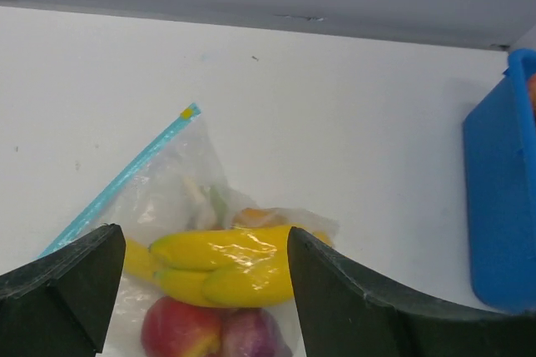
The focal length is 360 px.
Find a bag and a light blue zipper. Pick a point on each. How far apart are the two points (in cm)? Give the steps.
Bag: at (204, 322), depth ≈ 31.8 cm
Light blue zipper: at (89, 214), depth ≈ 40.9 cm
Difference in the image plane ≈ 16.1 cm
Depth difference = 40.9 - 31.8 = 9.1 cm
Distance = √(difference in the image plane² + depth difference²) = √(16.1² + 9.1²) = 18.5 cm
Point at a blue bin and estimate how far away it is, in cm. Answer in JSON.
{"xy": [515, 265], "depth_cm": 40.5}
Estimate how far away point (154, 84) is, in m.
0.512
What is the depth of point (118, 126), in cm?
47.0
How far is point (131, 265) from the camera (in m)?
0.361
